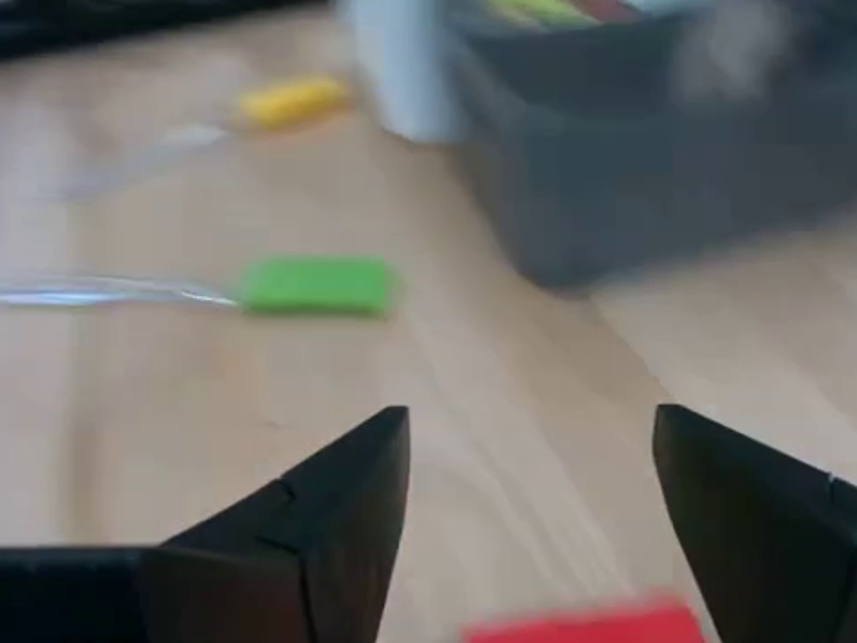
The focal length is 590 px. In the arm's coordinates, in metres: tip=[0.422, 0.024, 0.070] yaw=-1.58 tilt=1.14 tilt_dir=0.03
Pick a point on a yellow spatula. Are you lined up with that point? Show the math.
Yellow spatula: pixel (294, 100)
Where the gripper would land if lowered straight down: (533, 587)
Gap right in the picture ≈ -0.122 m
Gap up in the picture ≈ 0.276 m
Picture right, in the arm's axes = (cos(yaw), sin(yaw)) = (cos(-1.58), sin(-1.58)) = (-0.009, -1.000)
Picture up, in the arm's axes = (-sin(yaw), cos(yaw)) = (1.000, -0.009)
Move = gap right × picture right + gap up × picture up = -0.122 × (-0.009, -1.000) + 0.276 × (1.000, -0.009) = (0.277, 0.120) m
Goal = tip + move = (0.422, 0.024) + (0.277, 0.120) = (0.699, 0.144) m
Length of the move = √(0.277² + 0.120²) = 0.302 m
Lined up (within 0.02 m)? 0.302 ≥ 0.02, so no
